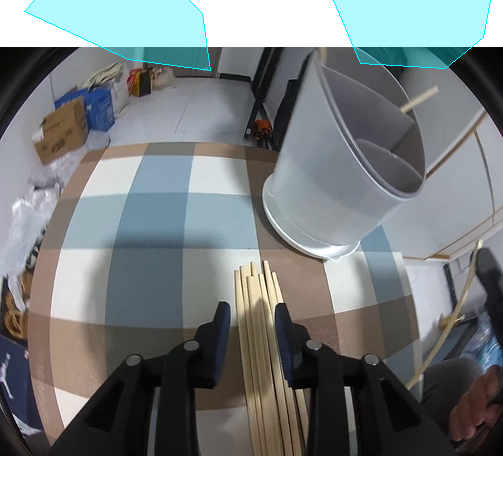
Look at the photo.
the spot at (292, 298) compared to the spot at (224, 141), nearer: The spot at (292, 298)
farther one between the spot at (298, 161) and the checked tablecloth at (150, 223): The checked tablecloth at (150, 223)
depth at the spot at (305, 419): 0.111 meters
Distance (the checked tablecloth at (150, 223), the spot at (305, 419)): 0.209 meters
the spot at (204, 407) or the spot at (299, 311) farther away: The spot at (299, 311)
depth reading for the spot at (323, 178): 0.104 meters
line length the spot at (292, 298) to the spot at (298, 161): 0.106 meters
